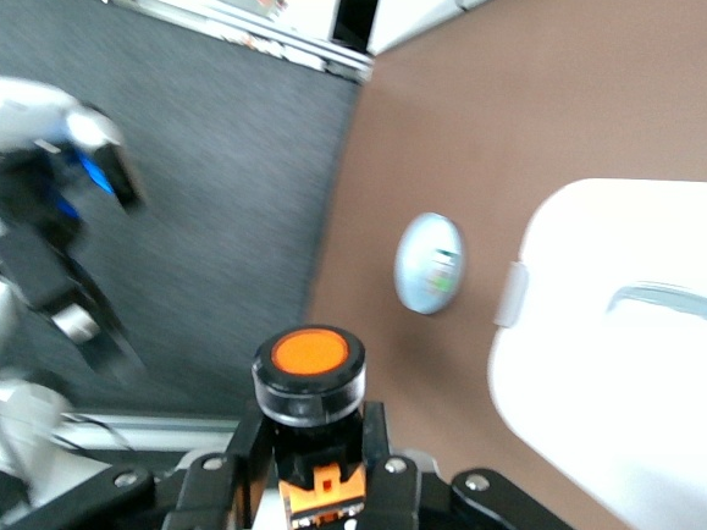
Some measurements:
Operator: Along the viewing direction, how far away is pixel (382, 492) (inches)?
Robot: 4.2
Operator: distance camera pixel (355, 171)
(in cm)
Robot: 133.8
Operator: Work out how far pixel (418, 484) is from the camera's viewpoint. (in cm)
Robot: 11.2
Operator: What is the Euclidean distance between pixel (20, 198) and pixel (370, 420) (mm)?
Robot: 269
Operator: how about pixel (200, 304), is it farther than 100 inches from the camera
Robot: No.
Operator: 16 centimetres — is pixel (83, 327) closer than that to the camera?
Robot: No.
